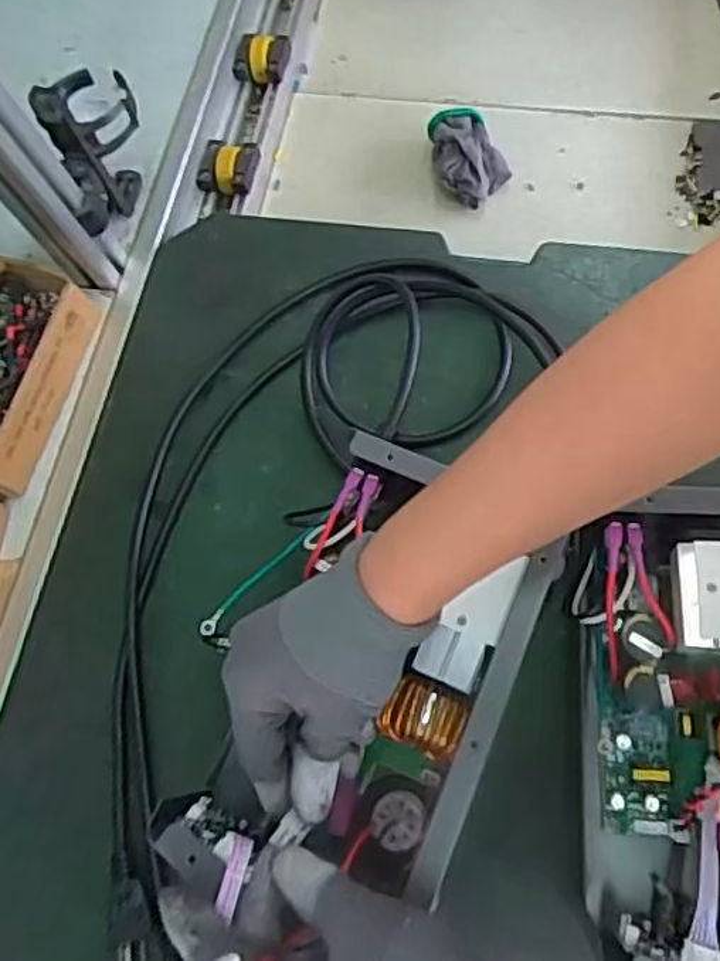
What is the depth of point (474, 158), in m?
0.806
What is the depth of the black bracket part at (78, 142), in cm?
69.0
